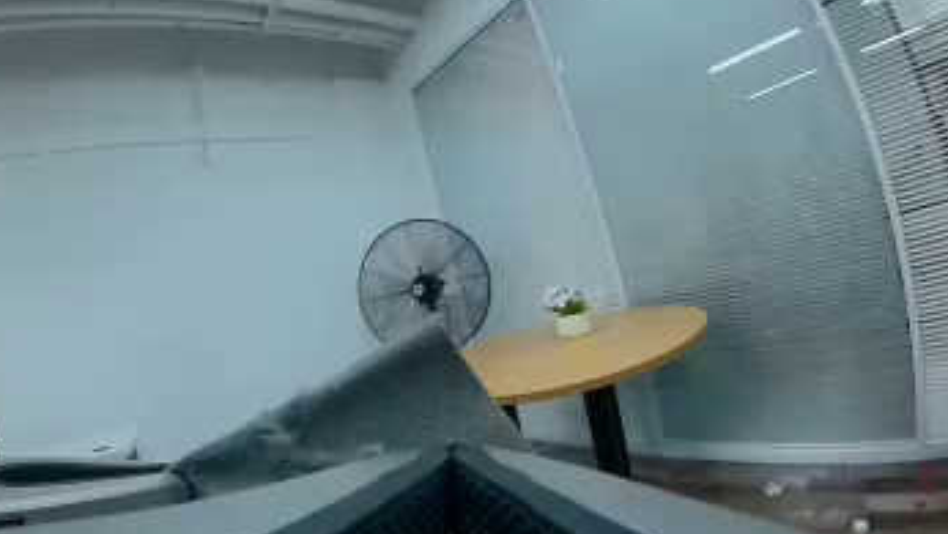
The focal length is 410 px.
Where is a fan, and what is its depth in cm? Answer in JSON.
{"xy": [423, 267], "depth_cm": 231.9}
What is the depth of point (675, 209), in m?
1.54
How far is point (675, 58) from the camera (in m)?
1.45
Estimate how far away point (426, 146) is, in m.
2.71
